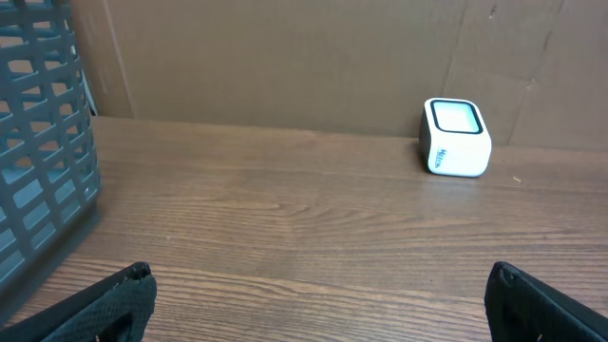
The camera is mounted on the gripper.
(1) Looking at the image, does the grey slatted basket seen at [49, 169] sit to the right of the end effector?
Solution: No
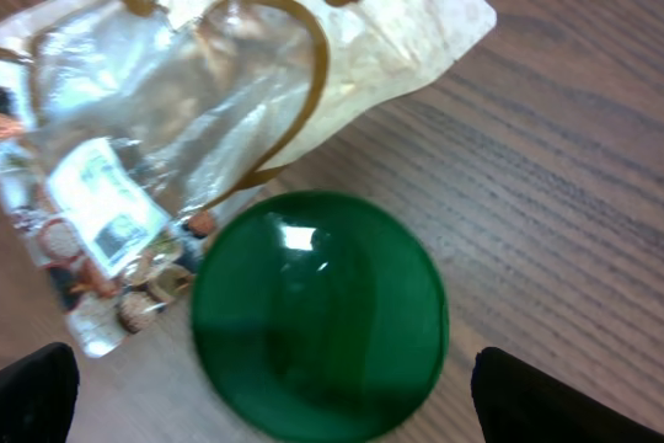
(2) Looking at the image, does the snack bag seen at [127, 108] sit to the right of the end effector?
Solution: No
